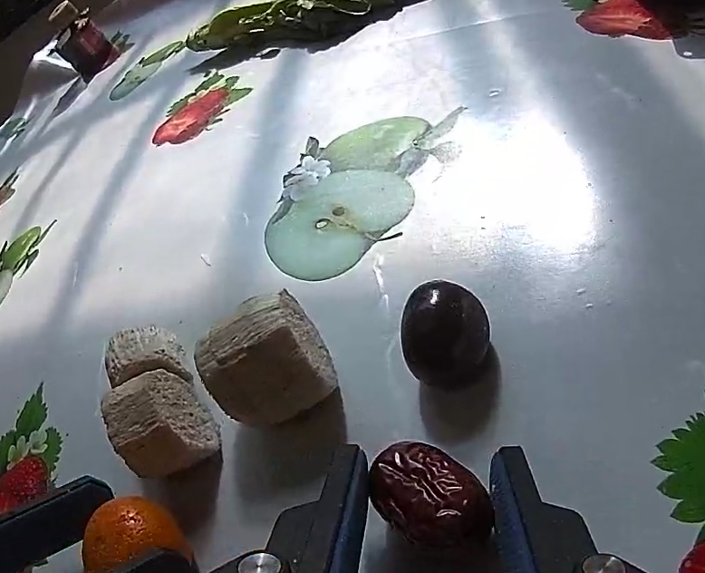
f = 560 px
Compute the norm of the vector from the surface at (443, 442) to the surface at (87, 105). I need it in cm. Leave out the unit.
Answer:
51.0
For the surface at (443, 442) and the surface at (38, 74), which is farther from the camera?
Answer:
surface at (38, 74)
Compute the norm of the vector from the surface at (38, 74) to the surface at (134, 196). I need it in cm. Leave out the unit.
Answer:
50.0
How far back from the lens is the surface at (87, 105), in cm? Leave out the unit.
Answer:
49.2
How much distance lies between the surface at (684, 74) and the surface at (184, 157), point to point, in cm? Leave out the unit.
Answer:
25.4
